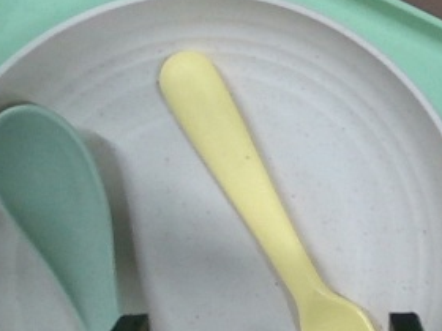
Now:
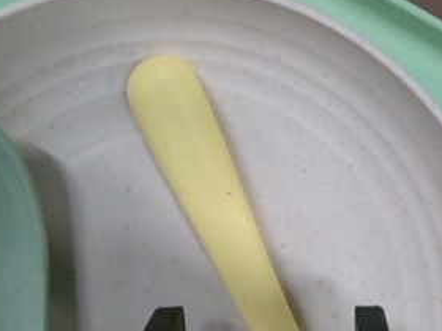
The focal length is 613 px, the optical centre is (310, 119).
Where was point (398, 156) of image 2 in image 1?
[381, 118]
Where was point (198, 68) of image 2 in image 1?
[214, 59]
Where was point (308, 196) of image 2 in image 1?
[310, 155]
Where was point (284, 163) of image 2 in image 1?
[289, 130]
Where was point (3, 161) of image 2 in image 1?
[70, 145]
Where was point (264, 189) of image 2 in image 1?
[275, 153]
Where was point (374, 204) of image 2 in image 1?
[364, 158]
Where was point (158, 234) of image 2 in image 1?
[193, 194]
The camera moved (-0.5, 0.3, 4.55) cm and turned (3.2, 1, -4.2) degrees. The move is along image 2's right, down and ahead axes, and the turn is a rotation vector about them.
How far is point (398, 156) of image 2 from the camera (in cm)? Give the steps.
Same point in image 1: (381, 118)
Lens distortion: small
Without the rotation = (381, 118) rotated by (-3.2, -1, 4.2) degrees = (369, 157)
Shift in x = 369 - 398 = -29 px
Pixels from centre = 369 - 310 = 59 px
Depth = (focal length * move right - pixels from centre * move ahead) / shift = (613 * (-0.5) - 59 * 4.55) / (-29) = (-306.5 - 268.45) / (-29) = -574.95 / (-29) = 19.8 cm
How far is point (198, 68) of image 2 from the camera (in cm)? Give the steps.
Same point in image 1: (214, 59)
Lens distortion: small
Without the rotation = (214, 59) rotated by (-3.2, -1, 4.2) degrees = (207, 86)
Shift in y = 86 - 68 = 18 px
Pixels from centre = 86 - 119 = -33 px
Depth = (focal length * move down - pixels from centre * move ahead) / shift = (613 * 0.3 - (-33) * 4.55) / 18 = (183.9 - (-150.15)) / 18 = 334.05 / 18 = 18.6 cm
